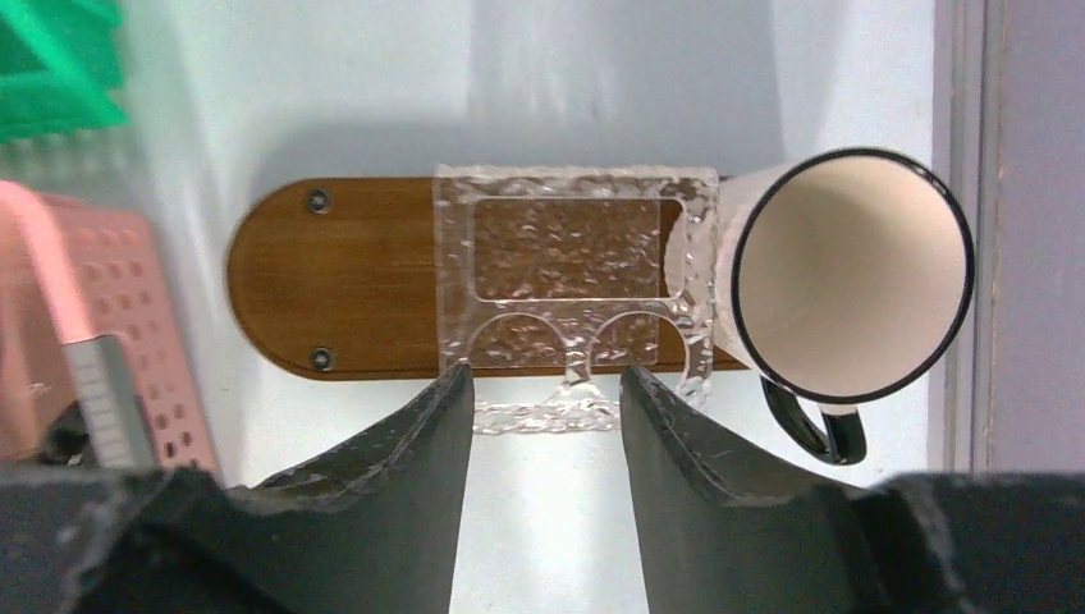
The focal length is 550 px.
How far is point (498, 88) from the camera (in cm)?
28.8
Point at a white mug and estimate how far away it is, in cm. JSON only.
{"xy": [846, 255], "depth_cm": 23.7}
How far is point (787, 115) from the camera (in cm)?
30.0
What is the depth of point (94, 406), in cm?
21.3
